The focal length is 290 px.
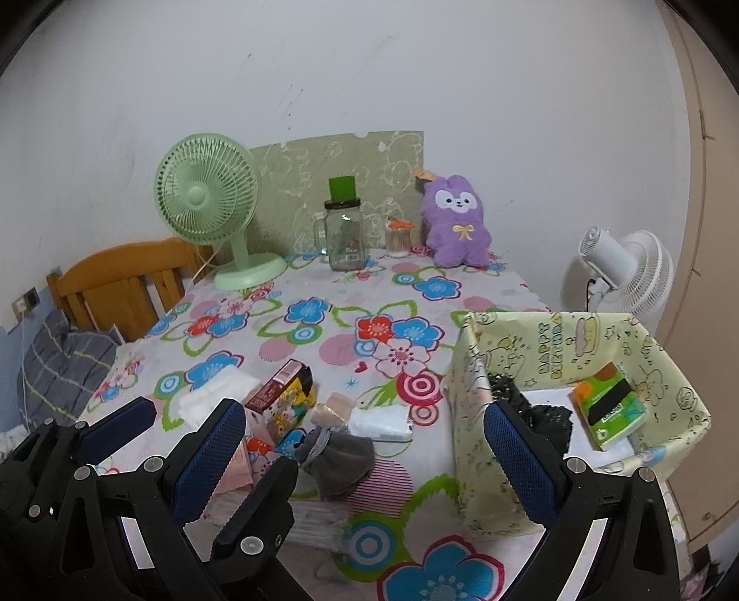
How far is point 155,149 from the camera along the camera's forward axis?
1.844ft

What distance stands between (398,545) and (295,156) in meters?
0.712

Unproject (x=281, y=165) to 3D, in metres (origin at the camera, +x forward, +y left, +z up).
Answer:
(0.620, 0.206, 0.323)

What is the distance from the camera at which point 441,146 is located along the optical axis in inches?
23.55

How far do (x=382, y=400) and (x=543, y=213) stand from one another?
674 mm

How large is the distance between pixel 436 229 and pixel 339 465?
1.627 ft

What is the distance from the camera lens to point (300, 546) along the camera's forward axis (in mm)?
151

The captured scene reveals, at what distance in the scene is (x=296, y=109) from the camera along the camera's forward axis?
55.6 cm

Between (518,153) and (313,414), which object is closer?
(313,414)

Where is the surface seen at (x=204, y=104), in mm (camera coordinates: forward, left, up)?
(523, 406, 503)

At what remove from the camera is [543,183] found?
62.0 centimetres

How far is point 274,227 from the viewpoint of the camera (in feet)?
2.263

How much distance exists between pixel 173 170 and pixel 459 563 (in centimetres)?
64.6

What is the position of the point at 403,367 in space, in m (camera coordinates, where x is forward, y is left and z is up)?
(0.324, -0.039, -0.076)

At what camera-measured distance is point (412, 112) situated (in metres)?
0.562

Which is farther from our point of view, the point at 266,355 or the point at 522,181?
the point at 522,181

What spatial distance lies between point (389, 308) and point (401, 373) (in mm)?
147

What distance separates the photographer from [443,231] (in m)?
0.563

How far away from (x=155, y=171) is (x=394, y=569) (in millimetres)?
937

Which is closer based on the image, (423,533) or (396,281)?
(423,533)

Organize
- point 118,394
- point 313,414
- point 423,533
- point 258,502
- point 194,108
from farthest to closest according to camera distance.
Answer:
1. point 194,108
2. point 118,394
3. point 313,414
4. point 423,533
5. point 258,502

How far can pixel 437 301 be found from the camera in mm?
453

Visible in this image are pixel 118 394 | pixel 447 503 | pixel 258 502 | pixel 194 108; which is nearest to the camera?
pixel 258 502
